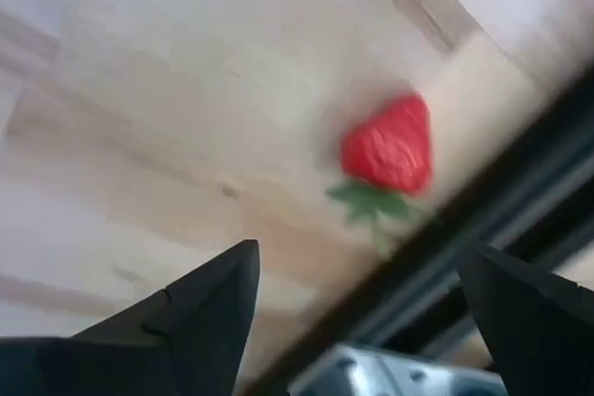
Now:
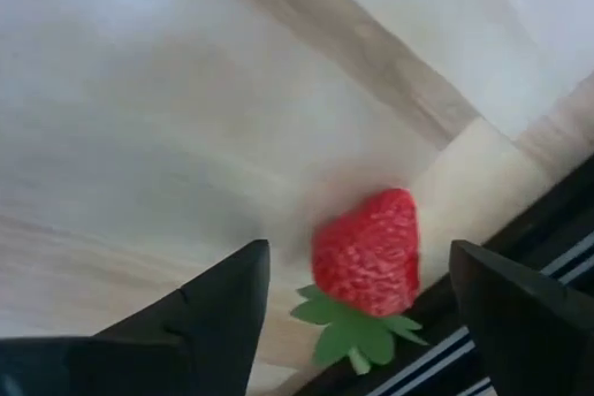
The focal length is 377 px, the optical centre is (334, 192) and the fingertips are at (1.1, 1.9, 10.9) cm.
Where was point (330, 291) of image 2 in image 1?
[360, 175]
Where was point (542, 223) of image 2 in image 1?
[539, 137]
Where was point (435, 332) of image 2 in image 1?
[450, 217]
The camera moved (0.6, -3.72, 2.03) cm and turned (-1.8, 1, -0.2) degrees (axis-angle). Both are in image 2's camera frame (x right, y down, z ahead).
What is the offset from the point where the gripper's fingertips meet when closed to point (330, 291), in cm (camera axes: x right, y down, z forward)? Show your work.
In image 1: (360, 175)
Lens distortion: small
Without the rotation = (360, 175) rotated by (1.8, -1, 0.2) degrees = (354, 163)
Parallax in y = 163 - 291 = -128 px
Pixels from centre = 163 - 192 = -29 px
Depth = (focal length · move down - pixels from centre · move ahead) / parallax = (377 · (-3.72) - (-29) · 2.03) / (-128) = (-1402.44 - (-58.87)) / (-128) = -1343.57 / (-128) = 10.5 cm
Right of the camera = (x - centre x) · depth / focal length = (330 - 334) · 10.5 / 377 = -0.1 cm
Down from the camera = (y - centre y) · depth / focal length = (291 - 192) · 10.5 / 377 = 2.8 cm
From the fingertips = (right, down, depth) - fingertips = (-0.1, 2.8, 10.5) - (1.1, 1.9, 10.9) = (-1.2, 0.9, -0.4) cm
Would the fingertips close on that exact spot? yes
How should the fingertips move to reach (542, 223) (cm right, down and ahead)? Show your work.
In image 1: (539, 137)
Lens distortion: small
Without the rotation = (539, 137) rotated by (1.8, -1, 0.2) degrees = (532, 126)
Parallax in y = 126 - 223 = -97 px
Pixels from centre = 126 - 192 = -66 px
Depth = (focal length · move down - pixels from centre · move ahead) / parallax = (377 · (-3.72) - (-66) · 2.03) / (-97) = (-1402.44 - (-133.98)) / (-97) = -1268.46 / (-97) = 13.1 cm
Right of the camera = (x - centre x) · depth / focal length = (542 - 334) · 13.1 / 377 = 7.2 cm
Down from the camera = (y - centre y) · depth / focal length = (223 - 192) · 13.1 / 377 = 1.1 cm
From the fingertips = (right, down, depth) - fingertips = (7.2, 1.1, 13.1) - (1.1, 1.9, 10.9) = (6.1, -0.8, 2.2) cm
Would the fingertips close on that exact spot? no
